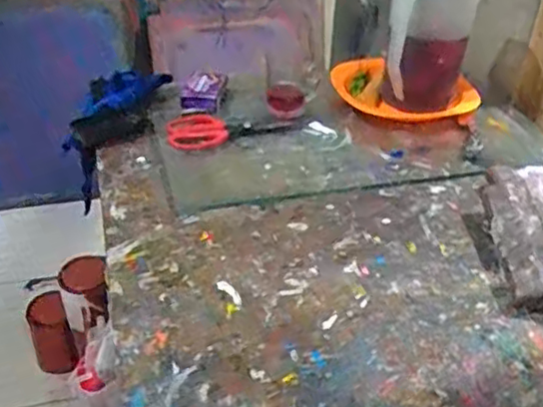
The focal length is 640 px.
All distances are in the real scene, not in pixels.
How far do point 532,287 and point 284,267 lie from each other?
0.26 metres

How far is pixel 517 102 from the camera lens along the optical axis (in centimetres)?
106.9

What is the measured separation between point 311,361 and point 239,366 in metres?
0.07

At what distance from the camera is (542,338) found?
0.64m

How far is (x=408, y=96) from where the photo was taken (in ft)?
3.27

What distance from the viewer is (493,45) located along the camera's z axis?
1140 mm

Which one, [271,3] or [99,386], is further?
[271,3]

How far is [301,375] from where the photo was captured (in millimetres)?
595

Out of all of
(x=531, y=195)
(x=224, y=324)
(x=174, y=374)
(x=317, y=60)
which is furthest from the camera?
(x=317, y=60)

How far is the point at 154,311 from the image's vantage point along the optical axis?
2.152ft

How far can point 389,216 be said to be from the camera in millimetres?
813

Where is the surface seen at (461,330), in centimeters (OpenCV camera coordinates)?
(19.4, 13.0, 65.3)

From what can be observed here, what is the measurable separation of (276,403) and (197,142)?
1.569 ft

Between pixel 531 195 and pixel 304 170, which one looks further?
pixel 304 170

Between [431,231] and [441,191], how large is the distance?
9.7 cm

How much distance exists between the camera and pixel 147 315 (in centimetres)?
65.2

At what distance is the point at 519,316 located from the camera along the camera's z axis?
668 mm

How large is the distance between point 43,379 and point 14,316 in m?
0.15

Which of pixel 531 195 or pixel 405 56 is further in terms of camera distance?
pixel 405 56

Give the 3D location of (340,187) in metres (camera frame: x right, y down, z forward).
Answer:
(0.092, -0.022, 0.859)

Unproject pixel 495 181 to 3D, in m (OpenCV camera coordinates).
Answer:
(0.285, -0.029, 0.821)

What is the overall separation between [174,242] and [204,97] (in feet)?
1.27

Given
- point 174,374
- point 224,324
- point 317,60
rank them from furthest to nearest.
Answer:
1. point 317,60
2. point 224,324
3. point 174,374
